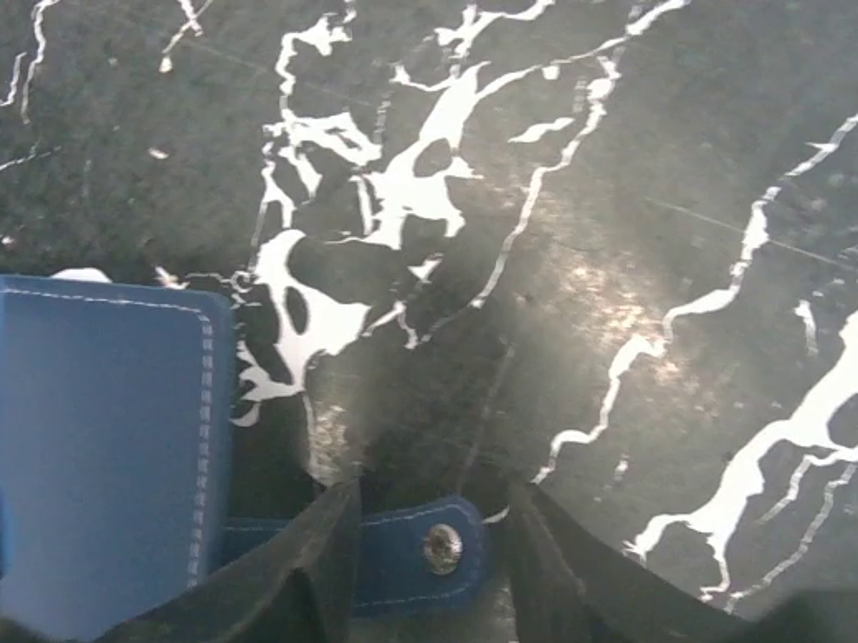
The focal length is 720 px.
**Printing this photo line by line beginning at the top, would the blue wallet near (x=108, y=364) start printing later than the small metal stud near (x=443, y=546)?**
no

**If the image were wrongly displayed as its mirror image, which way would one look from the blue wallet near (x=108, y=364) to find the small metal stud near (x=443, y=546), left or right?**
left

**Is the gripper's left side, from the camera's view, the side facing the blue wallet near (x=108, y=364)?**
yes

